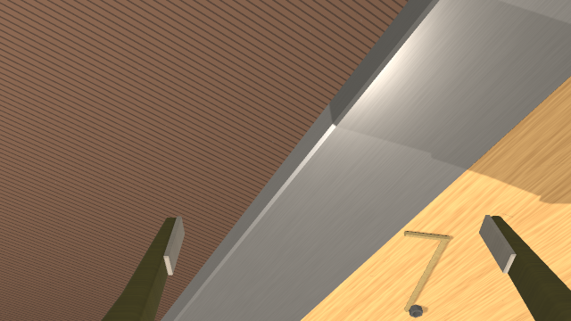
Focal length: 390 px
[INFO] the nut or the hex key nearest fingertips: the hex key
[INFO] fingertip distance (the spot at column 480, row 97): 13.5 cm
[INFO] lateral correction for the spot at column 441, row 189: right
